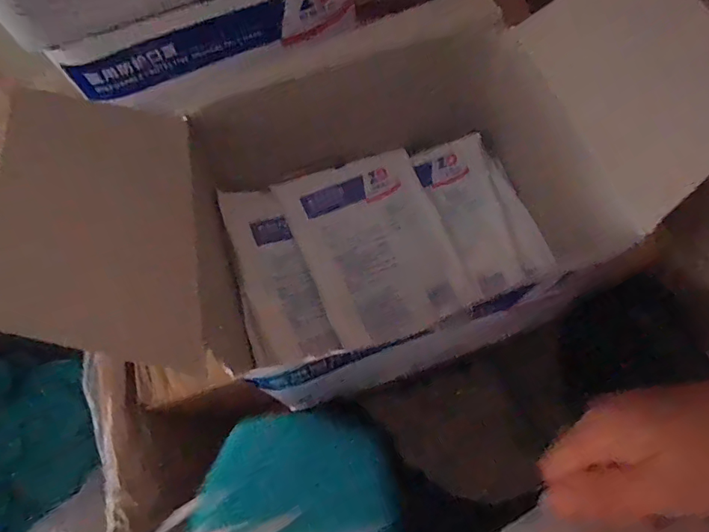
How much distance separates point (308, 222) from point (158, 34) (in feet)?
0.638

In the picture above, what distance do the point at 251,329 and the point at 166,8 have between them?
0.260m

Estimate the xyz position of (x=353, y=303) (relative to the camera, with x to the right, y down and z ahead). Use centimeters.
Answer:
(-0.1, 3.1, 39.2)

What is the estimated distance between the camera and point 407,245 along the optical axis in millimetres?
413

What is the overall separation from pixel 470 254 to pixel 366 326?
0.117 metres

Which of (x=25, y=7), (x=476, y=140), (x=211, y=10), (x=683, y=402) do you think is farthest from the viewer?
(x=476, y=140)

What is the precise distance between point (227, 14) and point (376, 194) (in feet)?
0.649

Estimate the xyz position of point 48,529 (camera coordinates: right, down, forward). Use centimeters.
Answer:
(-24.9, 21.4, 39.8)

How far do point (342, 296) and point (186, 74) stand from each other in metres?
0.243

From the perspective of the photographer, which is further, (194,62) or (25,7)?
(194,62)

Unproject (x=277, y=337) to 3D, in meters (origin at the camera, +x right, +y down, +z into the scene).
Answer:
(-0.060, 0.055, 0.365)

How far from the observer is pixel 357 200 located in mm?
421

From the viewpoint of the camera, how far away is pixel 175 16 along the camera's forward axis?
36.9cm

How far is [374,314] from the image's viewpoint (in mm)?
391

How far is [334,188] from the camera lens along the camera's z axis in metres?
0.422

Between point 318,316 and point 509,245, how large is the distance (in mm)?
185

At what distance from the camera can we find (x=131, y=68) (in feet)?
1.288

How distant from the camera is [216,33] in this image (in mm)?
396

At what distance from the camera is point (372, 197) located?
42.4 centimetres

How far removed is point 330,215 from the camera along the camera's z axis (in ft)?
1.359

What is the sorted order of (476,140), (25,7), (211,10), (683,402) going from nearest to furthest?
(683,402) < (25,7) < (211,10) < (476,140)
